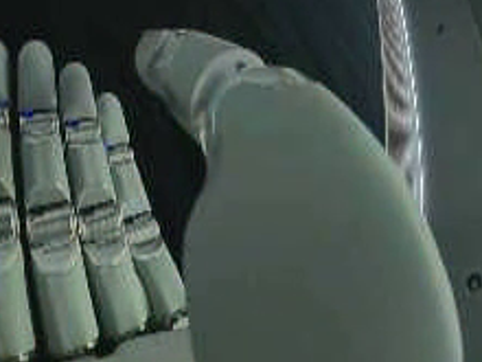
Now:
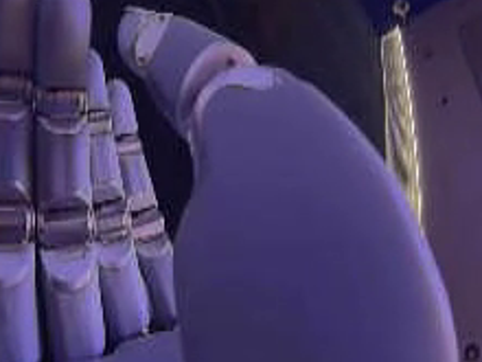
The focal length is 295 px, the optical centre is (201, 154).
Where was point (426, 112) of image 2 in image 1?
[422, 42]
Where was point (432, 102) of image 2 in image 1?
[428, 30]
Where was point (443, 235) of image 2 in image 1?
[444, 166]
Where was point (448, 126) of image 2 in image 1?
[445, 55]
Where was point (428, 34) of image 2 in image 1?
out of view
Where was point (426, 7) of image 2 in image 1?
out of view
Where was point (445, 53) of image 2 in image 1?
out of view
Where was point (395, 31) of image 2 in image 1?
out of view
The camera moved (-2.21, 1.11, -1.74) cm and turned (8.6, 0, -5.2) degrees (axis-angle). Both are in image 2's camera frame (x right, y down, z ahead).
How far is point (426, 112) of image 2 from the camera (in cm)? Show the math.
Same point in image 1: (422, 42)
Lens distortion: too large to triangulate
Depth by eye ≈ 187.5 cm
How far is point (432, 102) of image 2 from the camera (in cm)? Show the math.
Same point in image 1: (428, 30)
Lens distortion: too large to triangulate
Depth by eye ≈ 184.9 cm
